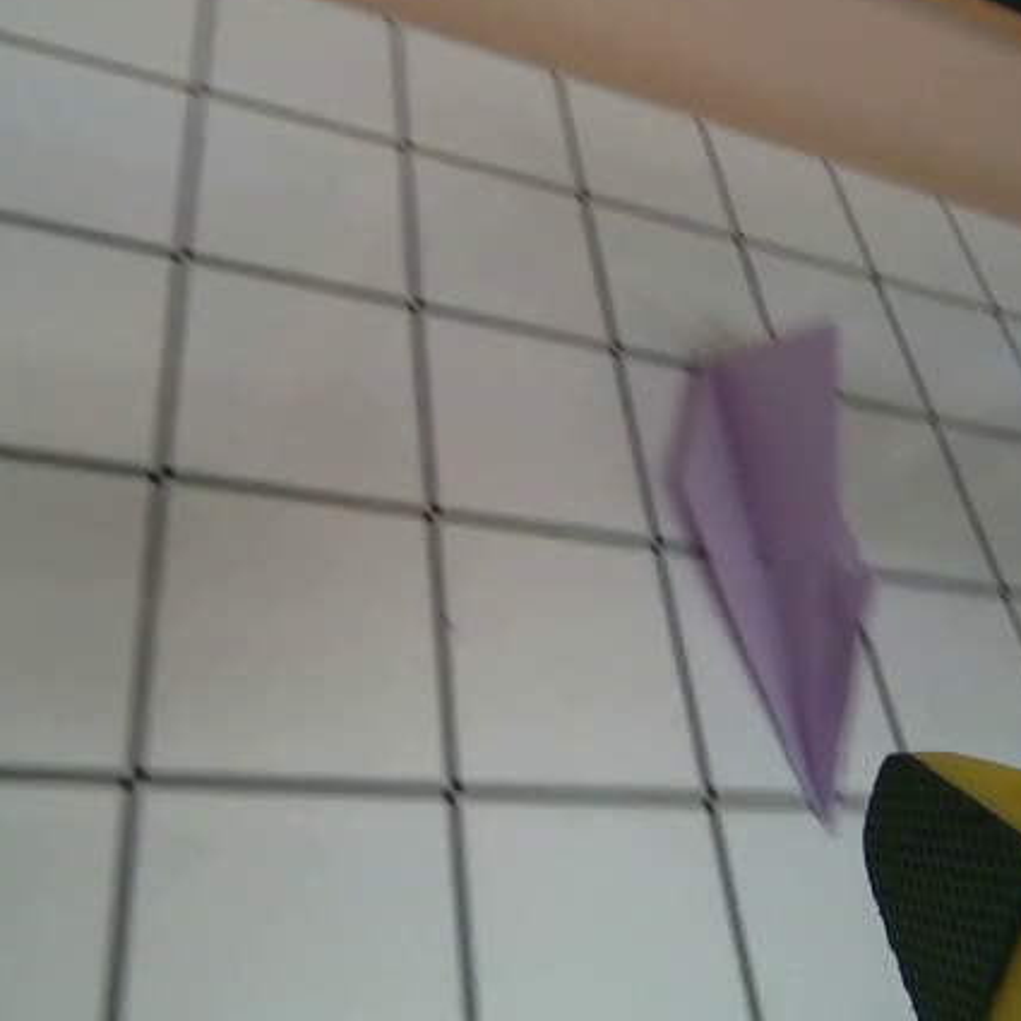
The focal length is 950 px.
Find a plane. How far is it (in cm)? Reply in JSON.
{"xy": [781, 541], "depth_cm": 39.6}
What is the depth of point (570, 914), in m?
0.295
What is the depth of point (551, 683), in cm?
33.5
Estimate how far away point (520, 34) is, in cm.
53.7
